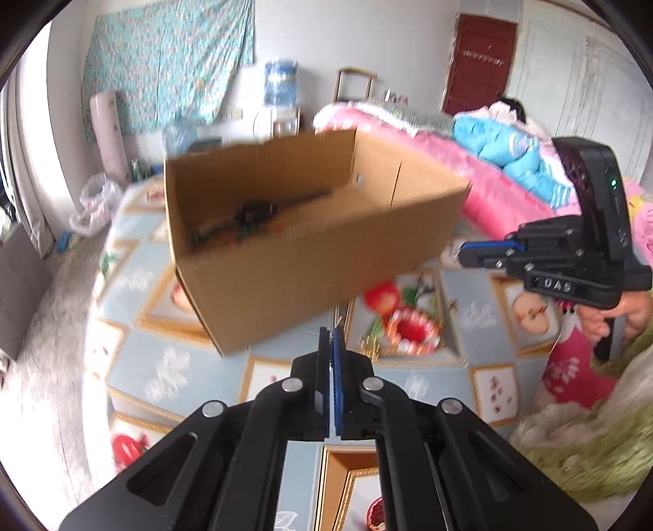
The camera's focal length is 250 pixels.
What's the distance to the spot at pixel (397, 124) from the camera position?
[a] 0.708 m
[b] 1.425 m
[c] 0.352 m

[a]

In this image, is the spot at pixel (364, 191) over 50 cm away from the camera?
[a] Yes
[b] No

[b]

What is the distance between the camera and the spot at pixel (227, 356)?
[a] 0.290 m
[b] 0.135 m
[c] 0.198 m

[c]

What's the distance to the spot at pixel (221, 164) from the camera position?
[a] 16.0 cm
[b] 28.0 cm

[b]

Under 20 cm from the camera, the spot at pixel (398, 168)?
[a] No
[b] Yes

[a]

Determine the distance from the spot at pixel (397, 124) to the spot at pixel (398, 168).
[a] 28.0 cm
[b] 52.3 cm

[b]

